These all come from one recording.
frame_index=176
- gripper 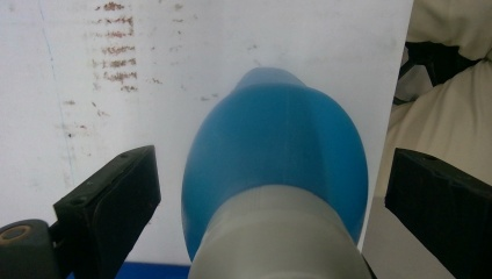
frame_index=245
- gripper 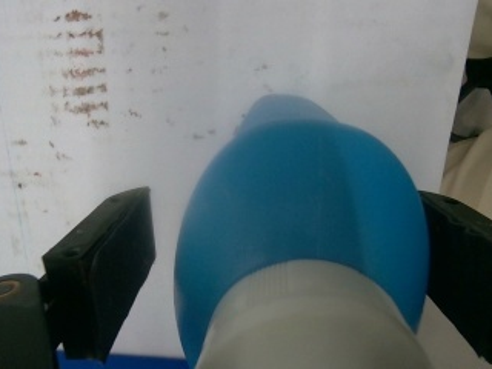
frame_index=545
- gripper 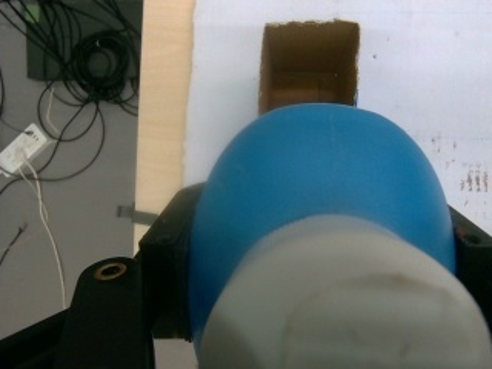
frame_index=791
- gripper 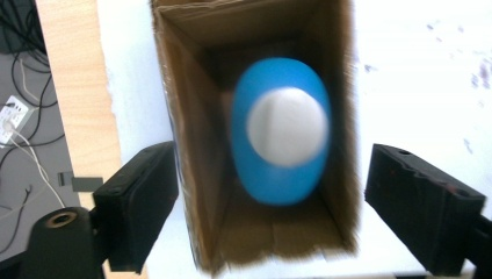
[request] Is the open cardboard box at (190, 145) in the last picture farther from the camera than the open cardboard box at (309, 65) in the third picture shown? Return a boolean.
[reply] False
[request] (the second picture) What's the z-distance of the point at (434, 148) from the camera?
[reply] About 0.228 m
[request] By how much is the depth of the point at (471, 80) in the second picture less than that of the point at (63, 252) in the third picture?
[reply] 0.703 m
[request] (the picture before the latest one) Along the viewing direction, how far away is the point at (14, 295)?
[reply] About 1.411 m
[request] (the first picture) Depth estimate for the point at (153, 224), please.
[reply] About 0.262 m
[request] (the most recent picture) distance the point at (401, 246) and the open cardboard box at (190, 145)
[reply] About 0.321 m
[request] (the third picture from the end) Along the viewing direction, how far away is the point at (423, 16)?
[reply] About 0.208 m
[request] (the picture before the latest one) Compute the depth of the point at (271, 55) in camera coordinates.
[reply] About 0.423 m
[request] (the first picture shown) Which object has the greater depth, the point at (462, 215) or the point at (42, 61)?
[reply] The point at (42, 61)
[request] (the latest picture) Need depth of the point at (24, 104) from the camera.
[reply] About 1.066 m
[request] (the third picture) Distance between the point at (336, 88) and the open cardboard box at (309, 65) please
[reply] About 0.055 m
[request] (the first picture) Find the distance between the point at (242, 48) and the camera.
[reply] About 0.218 m
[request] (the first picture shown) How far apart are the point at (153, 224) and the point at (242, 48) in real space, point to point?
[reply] About 0.197 m
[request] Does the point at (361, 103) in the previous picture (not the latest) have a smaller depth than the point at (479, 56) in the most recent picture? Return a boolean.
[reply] False
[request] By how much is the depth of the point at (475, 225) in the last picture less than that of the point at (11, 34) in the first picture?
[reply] 0.154 m
